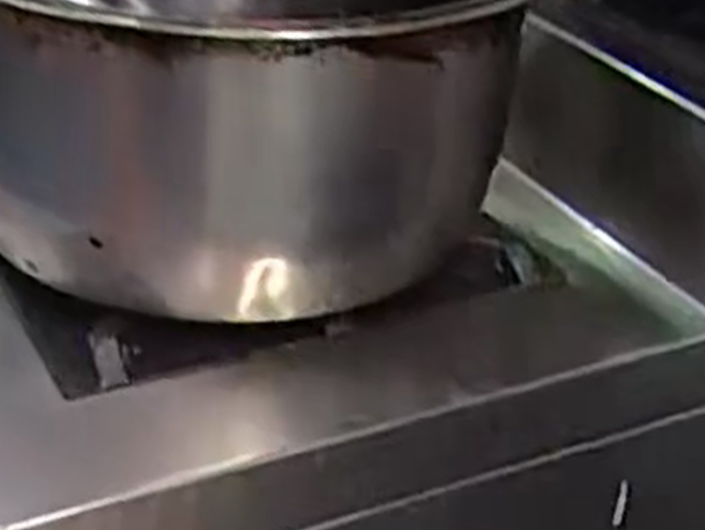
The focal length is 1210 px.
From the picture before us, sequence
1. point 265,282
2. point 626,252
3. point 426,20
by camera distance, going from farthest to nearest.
point 626,252 → point 265,282 → point 426,20

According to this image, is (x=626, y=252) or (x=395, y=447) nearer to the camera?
(x=395, y=447)

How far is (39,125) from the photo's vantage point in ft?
1.85

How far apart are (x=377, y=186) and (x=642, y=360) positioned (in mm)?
182

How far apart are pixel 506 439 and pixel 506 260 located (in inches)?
4.78

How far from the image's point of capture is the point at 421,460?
0.60 metres

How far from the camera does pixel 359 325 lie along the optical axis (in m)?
0.63

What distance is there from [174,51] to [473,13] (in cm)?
13.6

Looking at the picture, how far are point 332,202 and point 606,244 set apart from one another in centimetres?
21.6

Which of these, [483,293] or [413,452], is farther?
[483,293]

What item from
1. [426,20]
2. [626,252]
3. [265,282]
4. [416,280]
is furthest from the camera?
[626,252]

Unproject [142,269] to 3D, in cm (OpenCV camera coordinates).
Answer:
(-10.5, 0.2, 59.7)

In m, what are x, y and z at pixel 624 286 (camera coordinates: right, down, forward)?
(0.157, 0.013, 0.706)

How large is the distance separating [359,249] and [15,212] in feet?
0.59

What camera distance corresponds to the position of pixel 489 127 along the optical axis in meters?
0.70

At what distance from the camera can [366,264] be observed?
0.64 metres

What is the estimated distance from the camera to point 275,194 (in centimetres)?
60.3

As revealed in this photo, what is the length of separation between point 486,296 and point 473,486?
10.8 centimetres

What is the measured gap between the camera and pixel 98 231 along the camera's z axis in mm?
592

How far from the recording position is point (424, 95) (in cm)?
54.6

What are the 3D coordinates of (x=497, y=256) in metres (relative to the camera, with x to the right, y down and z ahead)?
(0.084, -0.005, 0.705)

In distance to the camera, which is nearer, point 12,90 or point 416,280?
point 12,90

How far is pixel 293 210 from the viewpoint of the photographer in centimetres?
61.1
